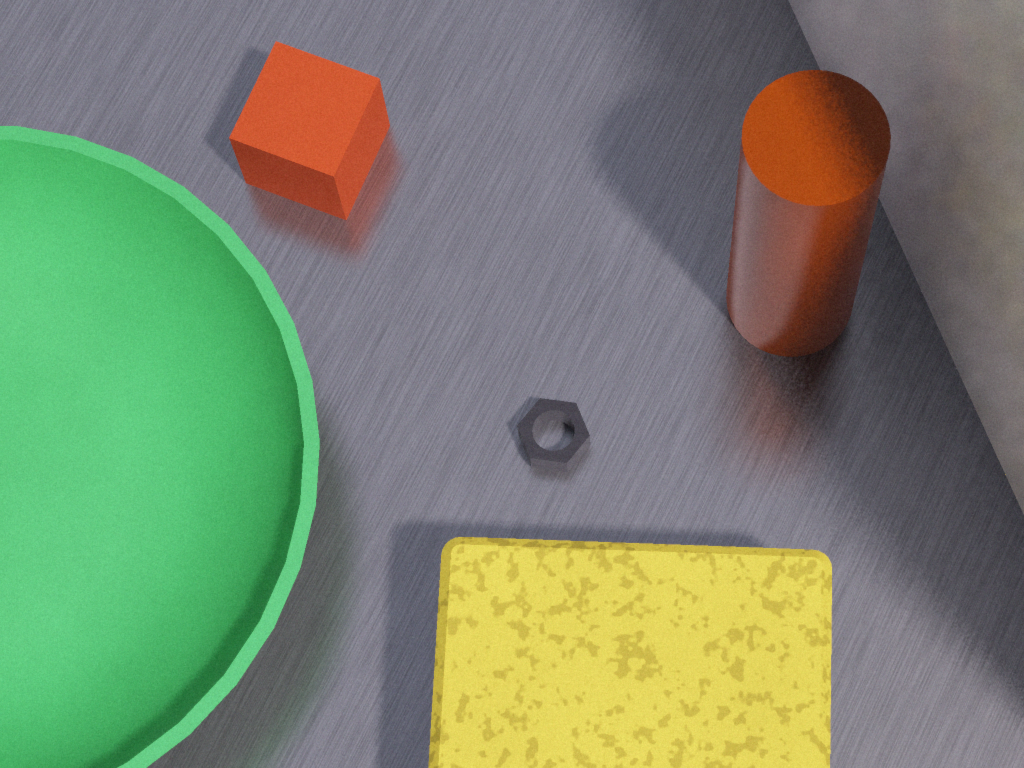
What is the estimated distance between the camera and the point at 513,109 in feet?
1.76

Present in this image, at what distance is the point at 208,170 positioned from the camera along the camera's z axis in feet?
1.76

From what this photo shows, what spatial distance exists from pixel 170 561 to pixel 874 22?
0.17 meters

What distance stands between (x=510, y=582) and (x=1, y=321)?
0.13 meters

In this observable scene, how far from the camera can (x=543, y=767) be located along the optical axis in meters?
0.46

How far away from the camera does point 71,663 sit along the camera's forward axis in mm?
498

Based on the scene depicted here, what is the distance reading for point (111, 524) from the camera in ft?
1.66

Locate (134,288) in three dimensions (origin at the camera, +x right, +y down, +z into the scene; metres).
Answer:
(-0.077, -0.020, 0.514)

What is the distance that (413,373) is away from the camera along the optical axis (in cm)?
51.9

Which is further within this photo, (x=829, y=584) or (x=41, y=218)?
(x=41, y=218)

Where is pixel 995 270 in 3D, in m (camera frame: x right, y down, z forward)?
(0.088, -0.021, 0.460)

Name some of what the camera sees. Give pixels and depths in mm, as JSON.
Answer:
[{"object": "nut", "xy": [545, 415], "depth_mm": 510}, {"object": "cylinder", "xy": [804, 209], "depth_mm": 442}]

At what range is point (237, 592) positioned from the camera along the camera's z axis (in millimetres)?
488

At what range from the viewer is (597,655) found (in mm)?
461

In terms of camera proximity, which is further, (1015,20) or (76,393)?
(76,393)

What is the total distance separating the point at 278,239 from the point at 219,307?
3.1cm

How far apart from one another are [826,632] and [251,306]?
0.425ft
